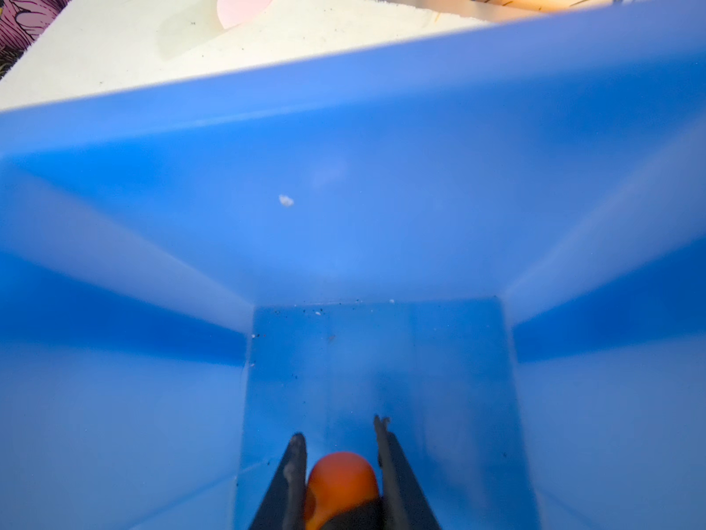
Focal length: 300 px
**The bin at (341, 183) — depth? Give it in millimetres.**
69 mm

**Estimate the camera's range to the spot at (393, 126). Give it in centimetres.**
5.6 cm

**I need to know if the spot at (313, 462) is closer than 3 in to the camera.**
No

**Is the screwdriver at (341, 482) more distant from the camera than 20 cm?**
No

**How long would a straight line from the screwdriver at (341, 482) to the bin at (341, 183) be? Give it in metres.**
0.072 m

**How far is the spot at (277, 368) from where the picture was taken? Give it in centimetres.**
14.7 cm

